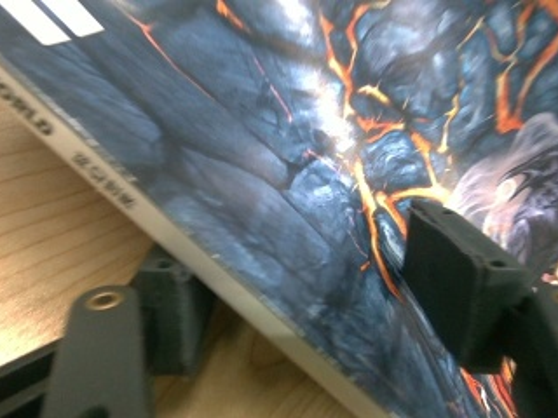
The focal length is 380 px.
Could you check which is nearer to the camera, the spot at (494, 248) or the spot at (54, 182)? spot at (494, 248)
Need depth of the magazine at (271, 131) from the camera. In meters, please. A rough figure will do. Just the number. 0.09
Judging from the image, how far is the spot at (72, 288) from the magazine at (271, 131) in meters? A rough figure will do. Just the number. 0.06
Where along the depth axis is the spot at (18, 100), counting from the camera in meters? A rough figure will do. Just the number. 0.06
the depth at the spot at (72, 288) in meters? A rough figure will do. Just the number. 0.09
